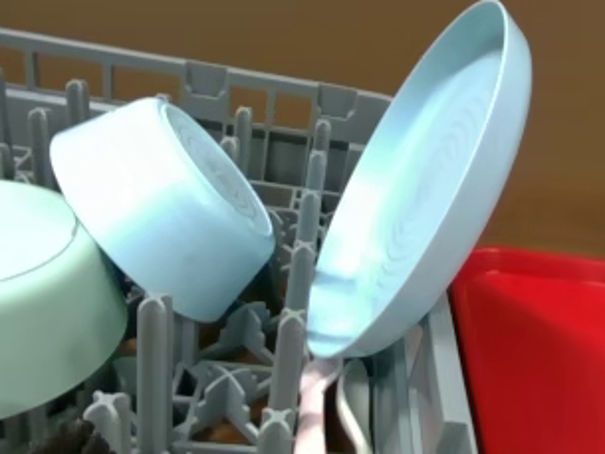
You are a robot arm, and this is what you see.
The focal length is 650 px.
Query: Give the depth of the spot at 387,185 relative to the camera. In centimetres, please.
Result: 37.6 centimetres
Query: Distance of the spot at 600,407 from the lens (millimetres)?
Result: 349 millimetres
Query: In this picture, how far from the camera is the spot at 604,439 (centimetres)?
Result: 32.9 centimetres
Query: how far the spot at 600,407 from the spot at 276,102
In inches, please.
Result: 12.0 inches
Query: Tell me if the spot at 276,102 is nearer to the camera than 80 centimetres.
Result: yes
